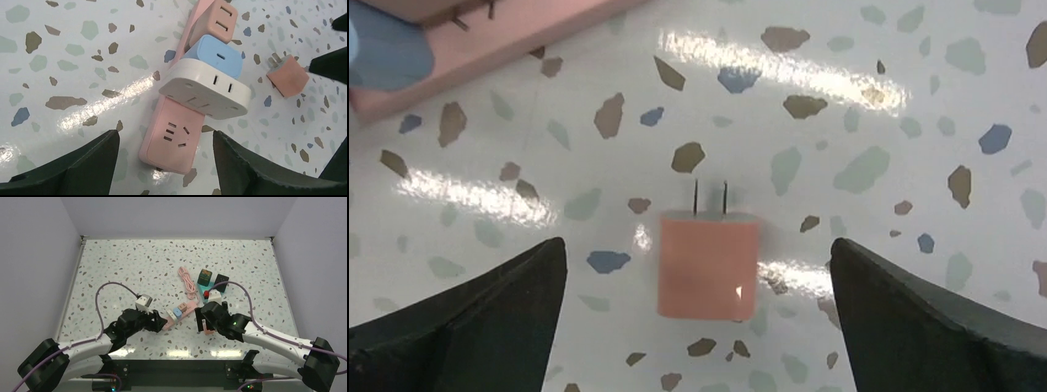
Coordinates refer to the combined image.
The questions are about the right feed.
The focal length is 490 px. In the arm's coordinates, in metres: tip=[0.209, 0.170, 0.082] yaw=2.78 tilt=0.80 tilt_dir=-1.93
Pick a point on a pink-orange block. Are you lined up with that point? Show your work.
Pink-orange block: at (706, 263)
Going straight down, the gripper lands at: (699, 227)
Offset right in the picture ≈ 0.004 m
Offset up in the picture ≈ -0.016 m
Picture right, in the arm's axes = (cos(yaw), sin(yaw)) = (cos(2.78), sin(2.78)) = (-0.935, 0.354)
Picture up, in the arm's axes = (-sin(yaw), cos(yaw)) = (-0.354, -0.935)
Move = offset right × picture right + offset up × picture up = 0.004 × (-0.935, 0.354) + (-0.016) × (-0.354, -0.935) = (0.002, 0.016) m
New position = tip + move = (0.209, 0.170) + (0.002, 0.016) = (0.211, 0.186) m
Distance to move = √(0.002² + 0.016²) = 0.016 m
Lined up (within 0.02 m)? 0.016 < 0.02, so yes
